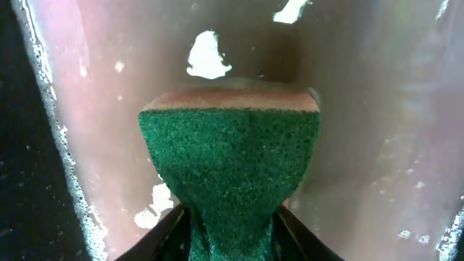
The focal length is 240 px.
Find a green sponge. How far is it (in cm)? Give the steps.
Location: (228, 155)
Edge pixels: (156, 170), (306, 170)
Span in pixels = 306 − 156 = 150 px
True span ≈ 5.0 cm
Depth = focal length × true span / span in pixels = 240 × 5.0 / 150 = 8.0 cm
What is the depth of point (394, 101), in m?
0.087
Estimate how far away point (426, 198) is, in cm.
9.8
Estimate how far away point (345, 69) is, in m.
0.085
